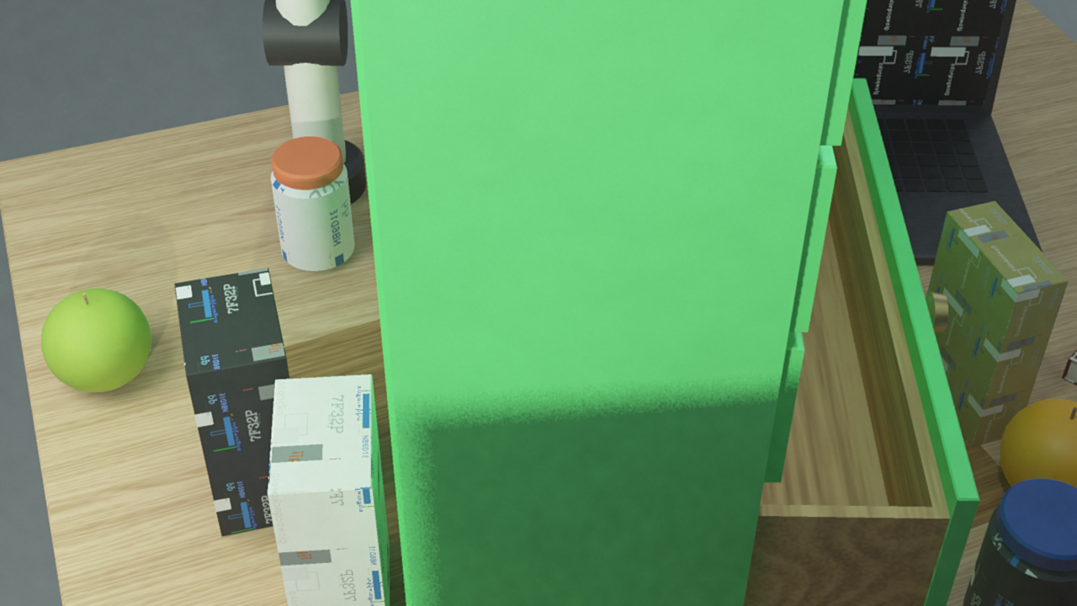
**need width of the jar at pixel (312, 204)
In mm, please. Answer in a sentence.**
A grasp on the jar at pixel (312, 204) requires a jaw opening of about 60 mm.

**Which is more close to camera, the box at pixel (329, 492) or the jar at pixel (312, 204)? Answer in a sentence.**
Depth-wise, of the box at pixel (329, 492) and the jar at pixel (312, 204), the nearer is the box.

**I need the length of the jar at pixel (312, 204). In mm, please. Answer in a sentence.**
Based on the photo, the length of the jar at pixel (312, 204) is estimated at 114 mm.

